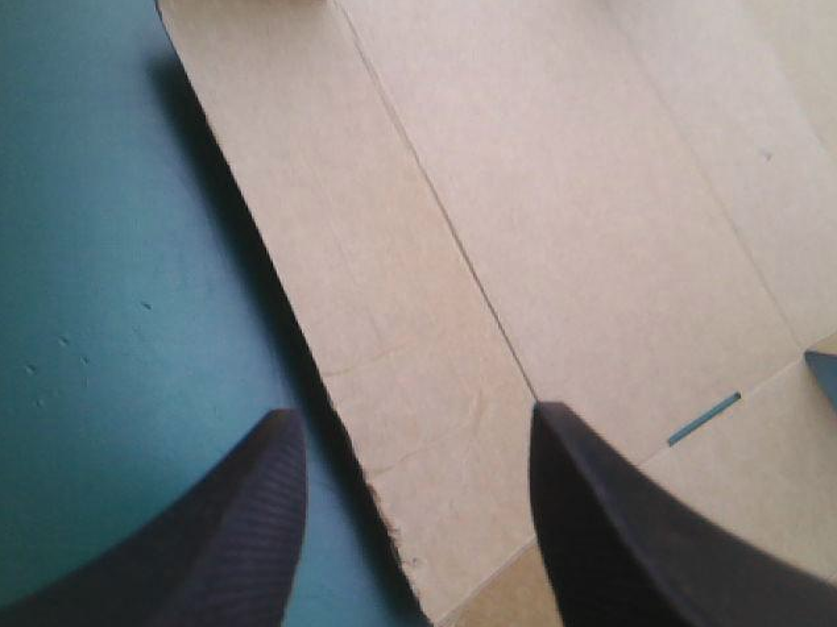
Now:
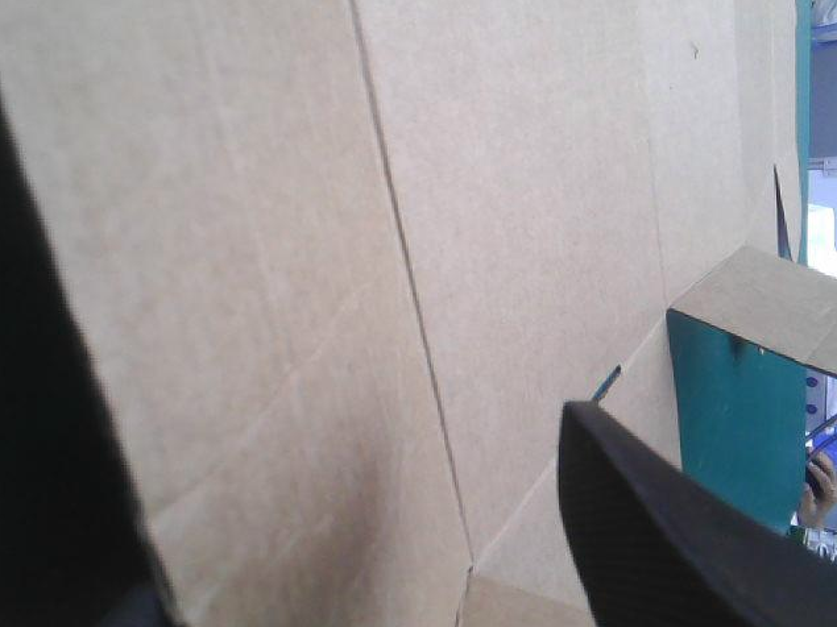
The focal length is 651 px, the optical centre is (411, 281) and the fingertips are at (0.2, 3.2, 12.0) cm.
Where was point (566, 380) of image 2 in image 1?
[664, 396]
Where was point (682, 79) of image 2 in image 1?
[757, 179]
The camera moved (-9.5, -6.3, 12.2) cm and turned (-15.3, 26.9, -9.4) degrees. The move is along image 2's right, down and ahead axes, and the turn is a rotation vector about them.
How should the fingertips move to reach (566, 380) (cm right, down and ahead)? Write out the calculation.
Same point in image 1: (664, 396)
Lens distortion: small
With the camera's turn undone = (664, 396) rotated by (15.3, -26.9, 9.4) degrees = (338, 229)
Disparity in x = 338 - 566 = -228 px
Pixels from centre = 338 - 411 = -73 px
Depth = (focal length * move right - pixels from centre * move ahead) / disparity = (651 * (-9.5) - (-73) * 12.2) / (-228) = (-6184.5 - (-890.6)) / (-228) = -5293.9 / (-228) = 23.2 cm
Right of the camera = (x - centre x) * depth / focal length = (566 - 411) * 23.2 / 651 = 5.5 cm
Down from the camera = (y - centre y) * depth / focal length = (380 - 281) * 23.2 / 651 = 3.5 cm
From the fingertips = (right, down, depth) - fingertips = (5.5, 3.5, 23.2) - (0.2, 3.2, 12.0) = (5.3, 0.3, 11.2) cm
Between the fingers? no
